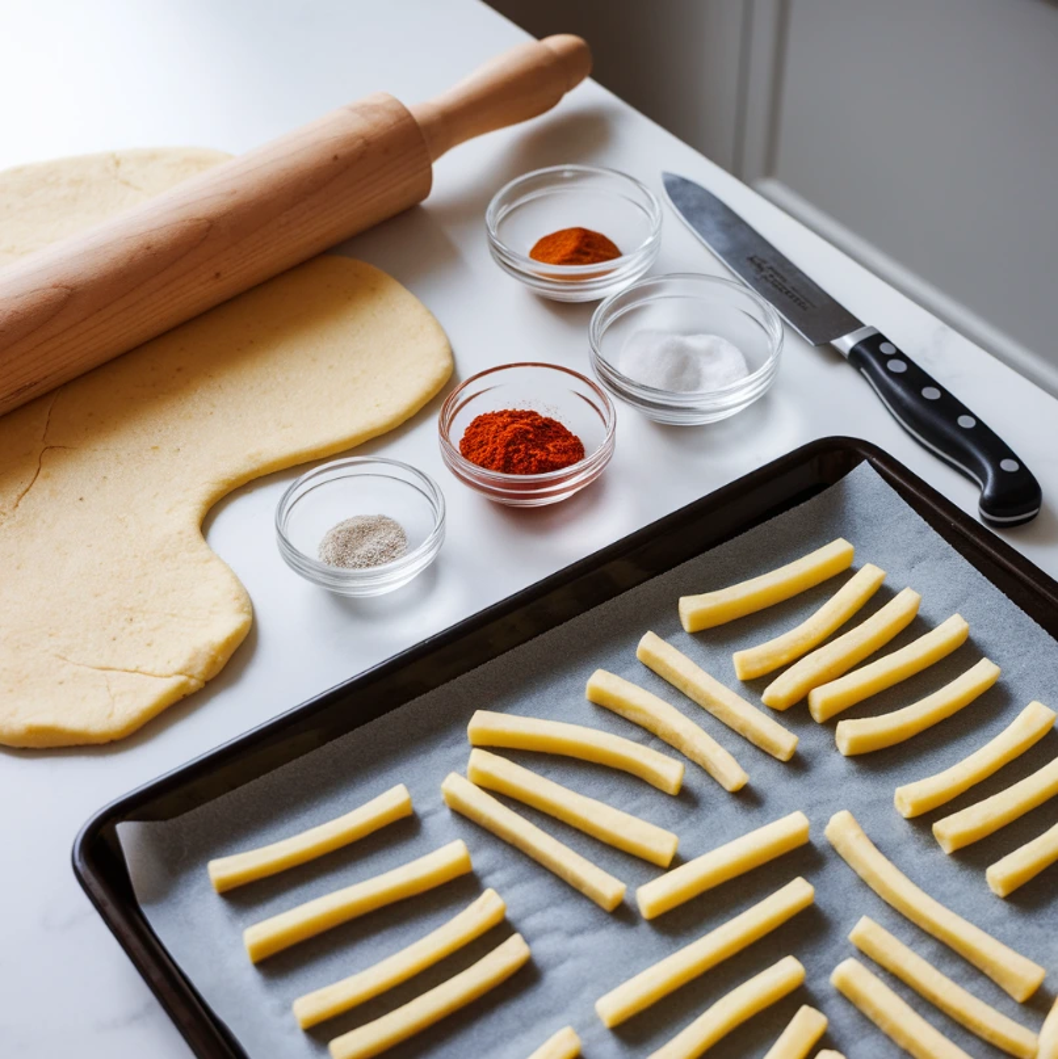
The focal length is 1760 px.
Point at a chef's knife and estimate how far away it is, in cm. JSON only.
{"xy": [867, 354], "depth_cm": 82.0}
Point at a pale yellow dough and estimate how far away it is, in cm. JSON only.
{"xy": [356, 900], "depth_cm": 65.3}
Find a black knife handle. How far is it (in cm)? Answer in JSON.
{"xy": [949, 431], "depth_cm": 78.4}
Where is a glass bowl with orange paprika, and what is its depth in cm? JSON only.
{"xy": [528, 433], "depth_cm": 78.1}
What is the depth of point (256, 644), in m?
0.74
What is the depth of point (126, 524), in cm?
77.6
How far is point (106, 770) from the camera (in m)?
0.70
